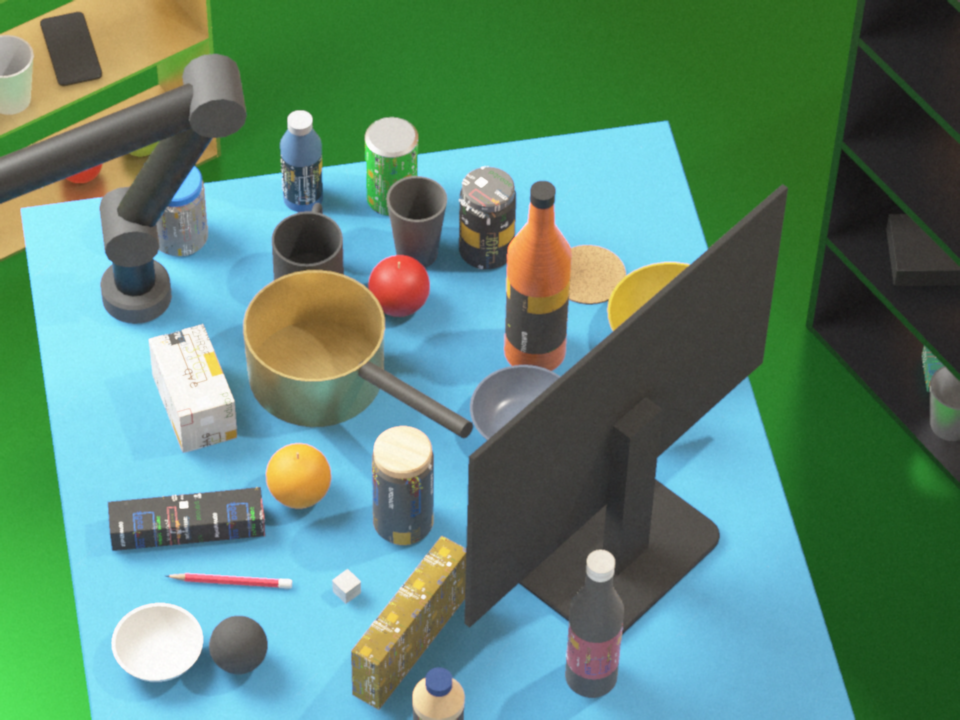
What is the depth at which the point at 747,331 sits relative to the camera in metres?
3.601

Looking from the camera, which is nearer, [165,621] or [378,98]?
[165,621]

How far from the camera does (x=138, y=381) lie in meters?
3.823

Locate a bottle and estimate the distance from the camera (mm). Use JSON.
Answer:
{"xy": [438, 697], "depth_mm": 3432}

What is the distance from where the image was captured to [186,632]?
11.771ft

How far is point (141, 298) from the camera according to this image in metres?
3.858

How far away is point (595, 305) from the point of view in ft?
12.824

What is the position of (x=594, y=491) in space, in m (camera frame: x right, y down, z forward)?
(0.128, 0.148, 3.517)

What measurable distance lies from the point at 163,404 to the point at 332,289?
0.817 feet

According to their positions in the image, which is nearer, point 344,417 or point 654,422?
point 654,422

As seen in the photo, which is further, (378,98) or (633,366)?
(378,98)

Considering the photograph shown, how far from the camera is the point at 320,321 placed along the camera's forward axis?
3.880 meters

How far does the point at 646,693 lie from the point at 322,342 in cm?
62.9

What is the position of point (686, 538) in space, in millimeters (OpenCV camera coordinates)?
(243, 210, 3682)

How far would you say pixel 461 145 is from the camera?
5144 millimetres

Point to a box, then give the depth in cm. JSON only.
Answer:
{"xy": [193, 388], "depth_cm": 372.6}

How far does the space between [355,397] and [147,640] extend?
15.76 inches

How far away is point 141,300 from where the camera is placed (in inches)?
151.82

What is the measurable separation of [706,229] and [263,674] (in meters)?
1.693
